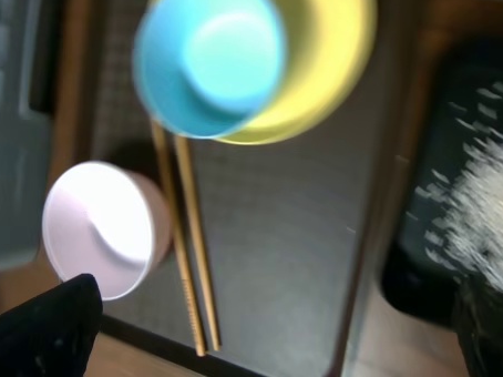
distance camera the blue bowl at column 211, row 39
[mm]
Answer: Approximately 308 millimetres.
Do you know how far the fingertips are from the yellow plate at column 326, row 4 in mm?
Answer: Approximately 253 millimetres.
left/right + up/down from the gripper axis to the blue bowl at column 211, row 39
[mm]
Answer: Left 54 millimetres, up 50 millimetres.
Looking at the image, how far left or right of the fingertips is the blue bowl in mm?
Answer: Left 54 millimetres.
